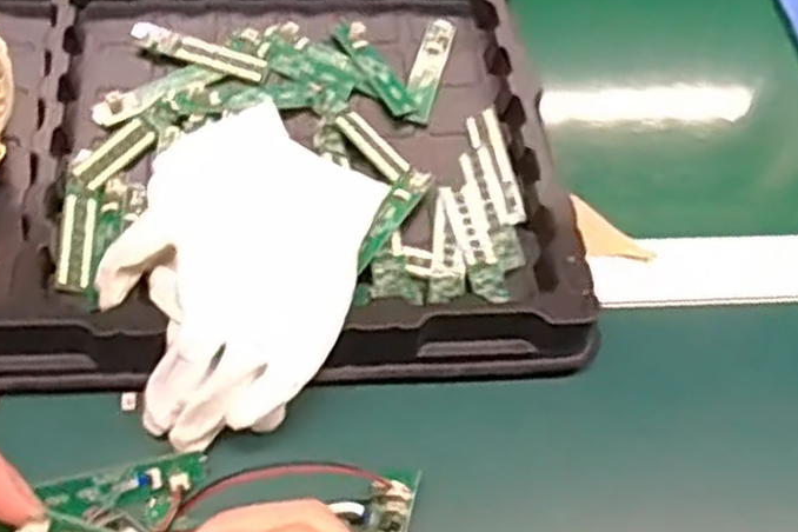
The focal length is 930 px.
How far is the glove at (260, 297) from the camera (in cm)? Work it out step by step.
Edges: (302, 146), (149, 433)
Actual size ~ 16.3 cm
Size in pixels = sqrt((302 - 149)**2 + (433 - 146)**2) = 325 px
Depth = focal length * actual size / size in pixels = 930 * 16.3 / 325 = 46.6 cm
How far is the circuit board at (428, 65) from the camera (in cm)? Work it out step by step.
Edges: (443, 18), (411, 121)
Actual size ~ 6.6 cm
Size in pixels = sqrt((443 - 411)**2 + (121 - 18)**2) = 108 px
Depth = focal length * actual size / size in pixels = 930 * 6.6 / 108 = 56.8 cm
